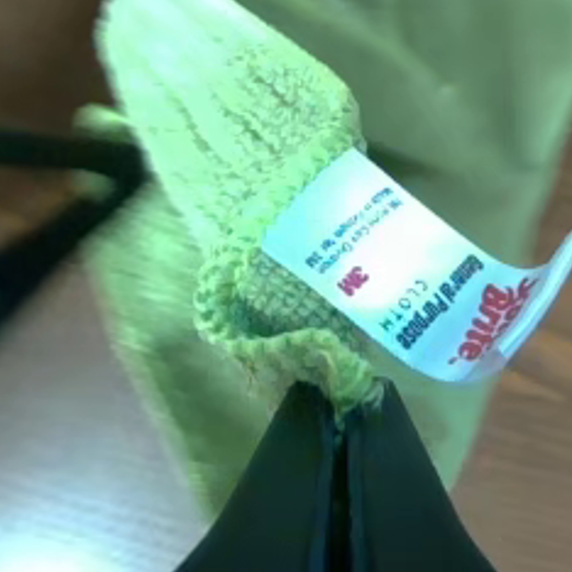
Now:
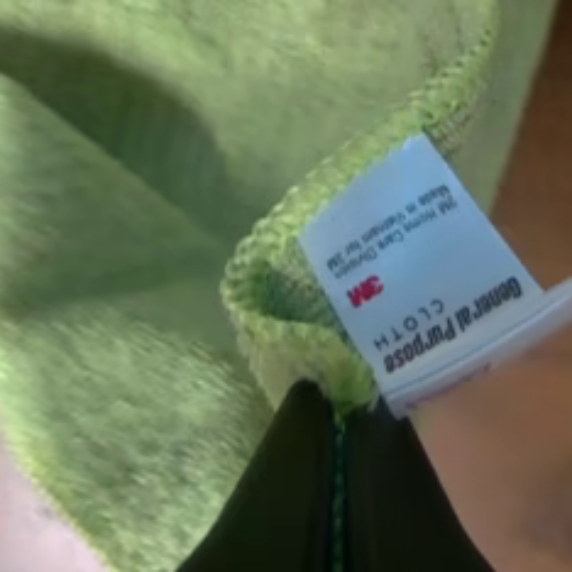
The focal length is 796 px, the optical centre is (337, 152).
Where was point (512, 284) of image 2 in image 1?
on the gripper
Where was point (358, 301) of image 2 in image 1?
moved
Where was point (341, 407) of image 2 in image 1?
on the gripper
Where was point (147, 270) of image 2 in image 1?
out of view
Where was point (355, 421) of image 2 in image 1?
on the gripper
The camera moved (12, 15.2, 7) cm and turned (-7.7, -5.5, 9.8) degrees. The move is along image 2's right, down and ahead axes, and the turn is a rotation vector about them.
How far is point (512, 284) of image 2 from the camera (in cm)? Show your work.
In image 1: it moves with the camera, so can't triangulate
Depth by eye ≈ 9.0 cm
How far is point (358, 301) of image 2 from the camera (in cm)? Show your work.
In image 1: it moved, so can't triangulate
Depth by eye ≈ 9.3 cm
